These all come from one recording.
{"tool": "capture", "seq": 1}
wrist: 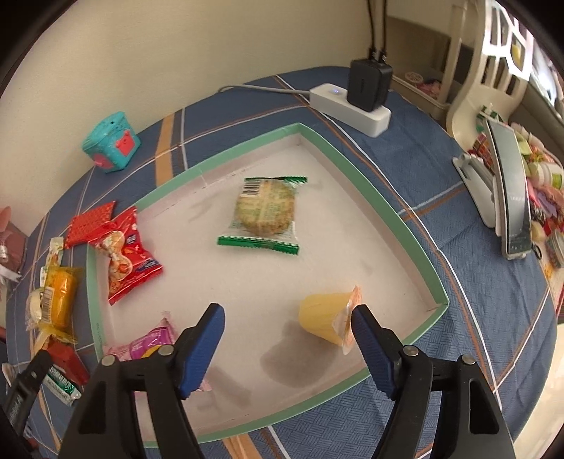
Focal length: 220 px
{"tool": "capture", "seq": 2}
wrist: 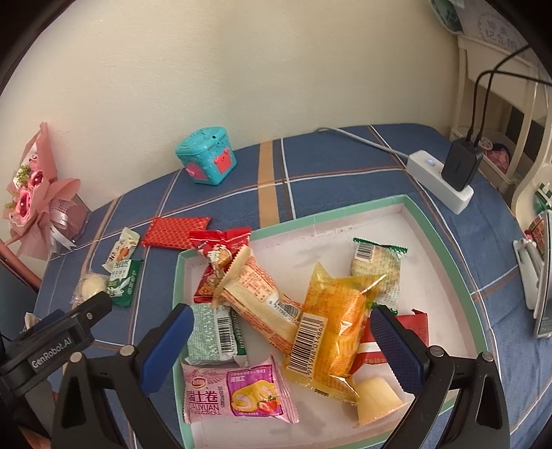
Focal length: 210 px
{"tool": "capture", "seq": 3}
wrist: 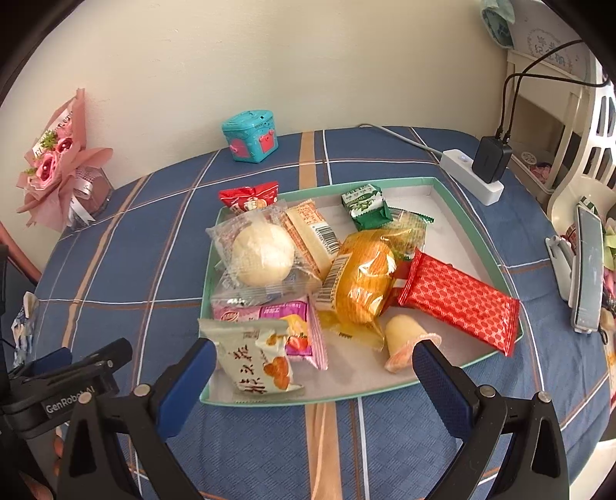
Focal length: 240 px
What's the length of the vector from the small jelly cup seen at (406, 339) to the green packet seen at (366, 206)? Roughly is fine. roughly 14 cm
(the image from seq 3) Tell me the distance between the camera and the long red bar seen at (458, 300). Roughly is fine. roughly 17 cm
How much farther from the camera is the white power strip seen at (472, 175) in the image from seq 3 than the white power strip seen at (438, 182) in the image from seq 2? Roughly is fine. 5 cm
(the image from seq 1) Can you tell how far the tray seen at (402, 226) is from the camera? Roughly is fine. roughly 15 cm
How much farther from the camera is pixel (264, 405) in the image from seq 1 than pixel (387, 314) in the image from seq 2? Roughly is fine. 4 cm
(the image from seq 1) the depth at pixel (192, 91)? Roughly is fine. roughly 31 cm
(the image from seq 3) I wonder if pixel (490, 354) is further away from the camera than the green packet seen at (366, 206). no
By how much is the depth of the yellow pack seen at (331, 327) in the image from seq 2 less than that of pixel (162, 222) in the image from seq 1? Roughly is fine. 7 cm
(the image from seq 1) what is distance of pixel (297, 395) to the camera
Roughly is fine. roughly 13 cm
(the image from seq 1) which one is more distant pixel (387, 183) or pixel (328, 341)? pixel (387, 183)
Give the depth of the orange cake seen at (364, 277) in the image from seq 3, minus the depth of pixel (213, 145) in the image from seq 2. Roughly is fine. -13 cm
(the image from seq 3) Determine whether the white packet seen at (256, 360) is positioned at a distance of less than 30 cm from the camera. yes
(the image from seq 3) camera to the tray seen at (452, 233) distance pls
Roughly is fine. roughly 25 cm
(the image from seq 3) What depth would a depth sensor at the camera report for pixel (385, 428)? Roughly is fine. roughly 15 cm
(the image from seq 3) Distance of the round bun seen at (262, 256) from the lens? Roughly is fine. roughly 18 cm
